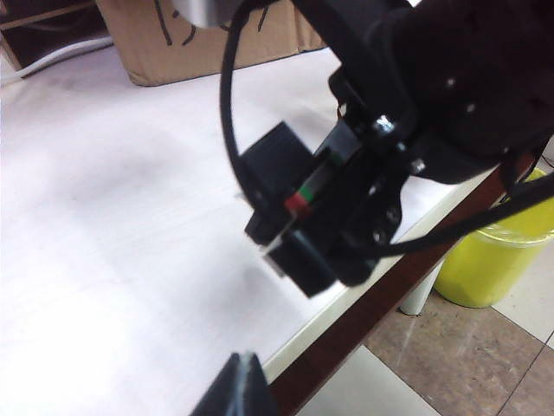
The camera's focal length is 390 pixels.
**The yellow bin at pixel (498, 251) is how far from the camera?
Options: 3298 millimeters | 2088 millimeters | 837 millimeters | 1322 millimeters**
837 millimeters

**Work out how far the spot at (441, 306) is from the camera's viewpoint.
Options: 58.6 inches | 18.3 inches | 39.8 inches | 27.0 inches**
39.8 inches

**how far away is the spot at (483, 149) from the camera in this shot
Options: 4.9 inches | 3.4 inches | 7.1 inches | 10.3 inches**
4.9 inches

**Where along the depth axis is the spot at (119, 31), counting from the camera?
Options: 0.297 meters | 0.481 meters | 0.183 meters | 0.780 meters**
0.297 meters

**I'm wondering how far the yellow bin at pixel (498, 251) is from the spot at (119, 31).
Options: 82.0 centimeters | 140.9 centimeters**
82.0 centimeters

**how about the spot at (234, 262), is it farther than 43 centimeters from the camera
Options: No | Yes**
No

